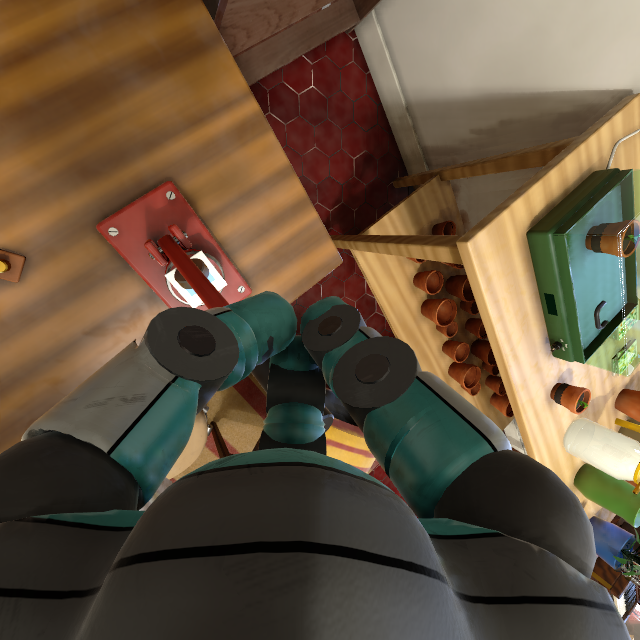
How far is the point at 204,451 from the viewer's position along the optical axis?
1.315 meters

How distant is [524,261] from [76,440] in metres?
0.780

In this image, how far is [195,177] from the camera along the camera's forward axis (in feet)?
1.309

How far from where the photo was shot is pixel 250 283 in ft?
1.517

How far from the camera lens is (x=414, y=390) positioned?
7.3cm

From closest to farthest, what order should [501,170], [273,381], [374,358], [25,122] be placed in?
[374,358] < [273,381] < [25,122] < [501,170]

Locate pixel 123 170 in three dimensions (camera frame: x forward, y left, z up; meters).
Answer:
(0.366, 0.224, 0.170)

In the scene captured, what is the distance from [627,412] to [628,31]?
1024 mm

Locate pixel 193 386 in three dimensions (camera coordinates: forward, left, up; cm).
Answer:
(7.2, 2.8, -1.5)

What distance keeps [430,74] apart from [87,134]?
1.135 m

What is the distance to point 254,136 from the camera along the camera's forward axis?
0.417 metres

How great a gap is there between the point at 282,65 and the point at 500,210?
0.859 meters

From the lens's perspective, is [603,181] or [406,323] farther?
[406,323]

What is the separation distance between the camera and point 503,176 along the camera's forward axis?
1.098m

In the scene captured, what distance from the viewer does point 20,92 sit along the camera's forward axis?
1.033ft

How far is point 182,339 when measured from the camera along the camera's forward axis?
0.252 ft

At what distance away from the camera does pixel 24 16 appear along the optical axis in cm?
30.4

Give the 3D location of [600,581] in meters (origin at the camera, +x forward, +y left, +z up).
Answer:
(1.562, -1.364, -1.271)

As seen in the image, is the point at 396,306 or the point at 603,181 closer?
the point at 603,181

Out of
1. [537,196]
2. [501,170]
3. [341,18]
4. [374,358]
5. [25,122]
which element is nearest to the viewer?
[374,358]

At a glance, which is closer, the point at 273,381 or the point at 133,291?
the point at 273,381

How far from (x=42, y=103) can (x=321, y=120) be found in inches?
41.79

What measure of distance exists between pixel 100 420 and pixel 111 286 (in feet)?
1.312
